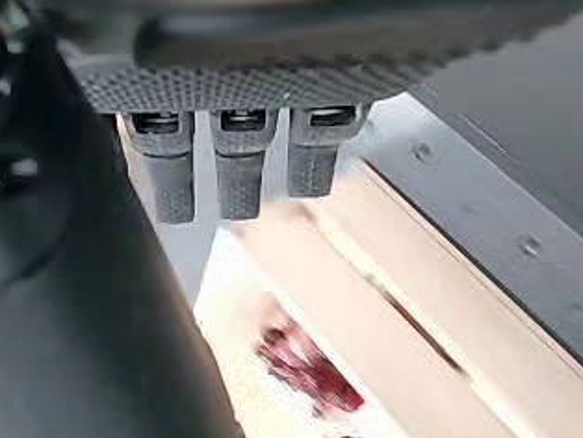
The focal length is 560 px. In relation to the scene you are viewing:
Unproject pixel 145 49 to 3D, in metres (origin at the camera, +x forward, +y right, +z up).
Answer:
(0.064, -0.016, 0.019)

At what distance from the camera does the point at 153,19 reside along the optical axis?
0.058m

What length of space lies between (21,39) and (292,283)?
34.9 centimetres

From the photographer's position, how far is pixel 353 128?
0.132m

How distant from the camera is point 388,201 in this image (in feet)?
1.344

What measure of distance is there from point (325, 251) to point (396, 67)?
338 mm

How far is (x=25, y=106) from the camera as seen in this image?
5.5 centimetres

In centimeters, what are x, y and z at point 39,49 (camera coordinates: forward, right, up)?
(5.7, -2.6, 1.8)

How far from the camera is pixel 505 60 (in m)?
0.525

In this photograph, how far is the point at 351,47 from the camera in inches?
2.62

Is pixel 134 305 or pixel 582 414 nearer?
pixel 134 305

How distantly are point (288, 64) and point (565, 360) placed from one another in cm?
37.1

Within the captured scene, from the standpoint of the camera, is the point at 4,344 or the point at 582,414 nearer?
the point at 4,344

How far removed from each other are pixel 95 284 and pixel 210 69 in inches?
1.21

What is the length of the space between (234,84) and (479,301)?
349mm

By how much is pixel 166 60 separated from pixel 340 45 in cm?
2.0

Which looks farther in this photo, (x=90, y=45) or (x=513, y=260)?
(x=513, y=260)

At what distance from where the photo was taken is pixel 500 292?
39.0 cm

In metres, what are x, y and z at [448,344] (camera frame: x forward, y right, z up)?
(0.394, 0.100, -0.083)

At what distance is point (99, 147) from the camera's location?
0.064m

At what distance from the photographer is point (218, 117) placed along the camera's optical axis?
0.132 m
